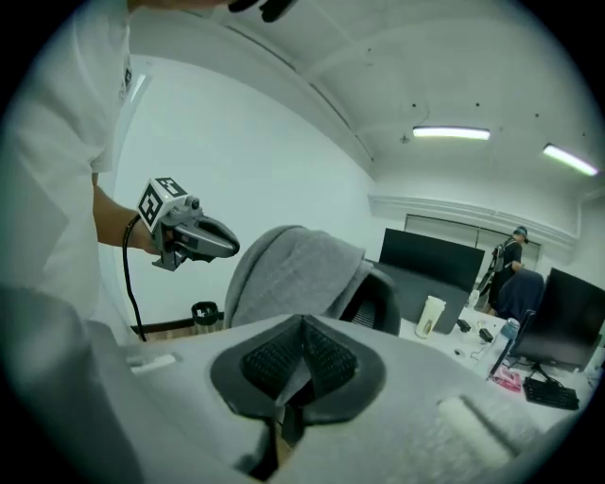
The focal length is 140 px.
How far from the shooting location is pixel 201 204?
3.888 ft

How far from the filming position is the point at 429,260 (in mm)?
702

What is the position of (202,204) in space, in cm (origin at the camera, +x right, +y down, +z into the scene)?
(-97.8, -36.6, 119.0)

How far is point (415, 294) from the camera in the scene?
0.64 m

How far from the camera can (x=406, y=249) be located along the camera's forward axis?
80.1cm

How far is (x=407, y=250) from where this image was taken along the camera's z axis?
79.6cm

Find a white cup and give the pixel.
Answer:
(430,317)

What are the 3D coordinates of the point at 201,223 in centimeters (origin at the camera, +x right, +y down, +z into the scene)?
(-20.4, -3.8, 24.8)

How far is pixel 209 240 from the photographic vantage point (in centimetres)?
22.1

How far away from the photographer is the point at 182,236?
20.2 centimetres

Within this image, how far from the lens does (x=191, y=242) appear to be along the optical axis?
21.0 cm

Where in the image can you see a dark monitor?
(435, 266)
